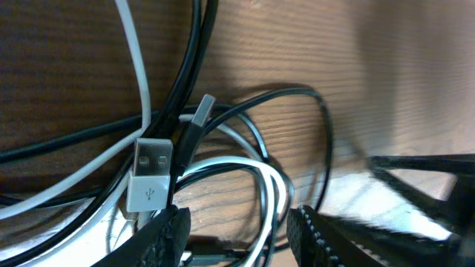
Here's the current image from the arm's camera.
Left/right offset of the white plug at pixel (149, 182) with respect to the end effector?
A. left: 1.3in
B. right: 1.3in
A. left: 1.3in
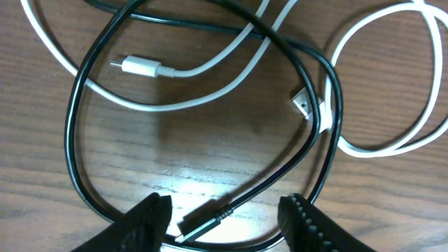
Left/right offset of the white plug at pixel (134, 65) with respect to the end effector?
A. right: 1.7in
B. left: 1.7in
B. left: 1.7in
